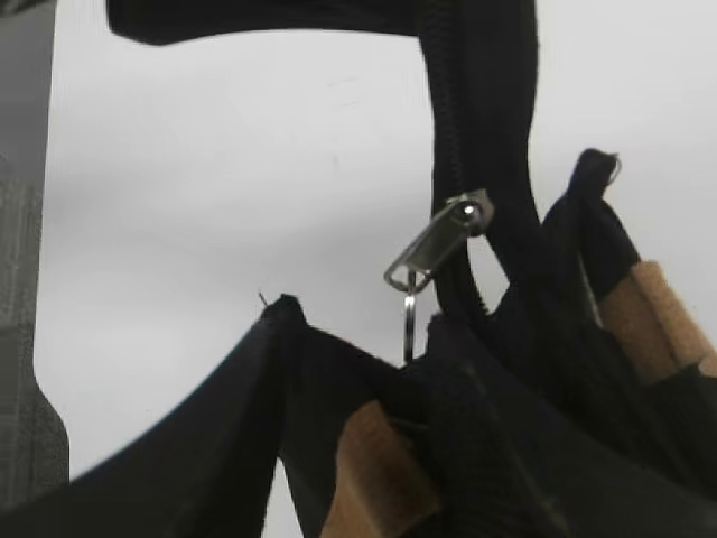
How far left or right of the fingertips is the bag seen at (553, 414) (mm)? A rough figure will do. Digits only. Count left as positive.
=> -29
Looking at this photo, what's the depth of the bag seen at (553, 414) (mm)? A rough figure will do. Digits only.
=> 82
